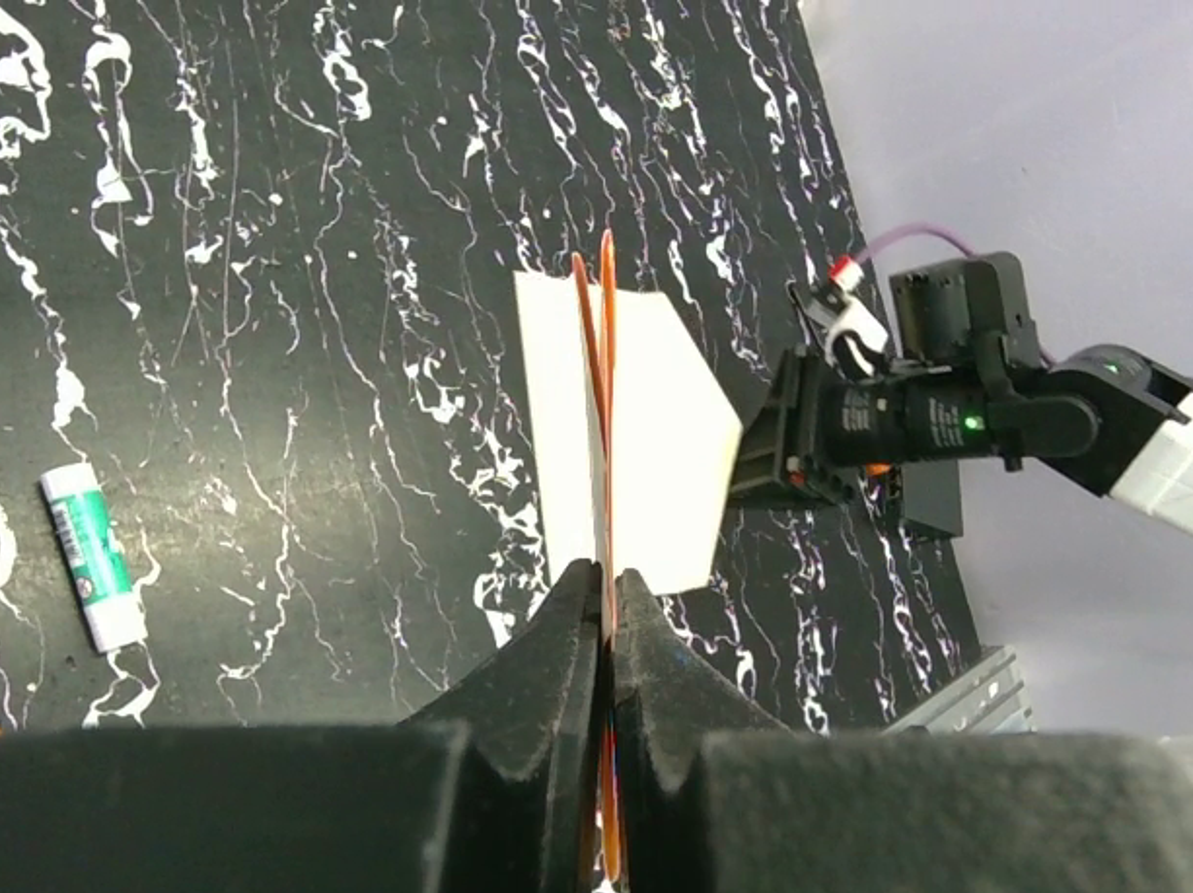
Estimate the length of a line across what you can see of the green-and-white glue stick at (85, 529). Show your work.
Physical size ≈ 8.1 cm
Opposite edges: (63, 467), (126, 645)
Apparent size = √((126 - 63)² + (645 - 467)²) = 189 px
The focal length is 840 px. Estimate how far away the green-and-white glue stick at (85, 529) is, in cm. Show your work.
Depth = focal length · physical size / apparent size = 840 · 8.1 / 189 = 36.0 cm
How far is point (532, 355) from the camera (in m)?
0.552
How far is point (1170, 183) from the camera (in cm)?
68.8
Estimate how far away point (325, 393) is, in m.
0.455
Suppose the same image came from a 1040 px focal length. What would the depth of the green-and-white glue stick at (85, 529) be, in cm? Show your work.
Depth = focal length · physical size / apparent size = 1040 · 8.1 / 189 = 44.6 cm
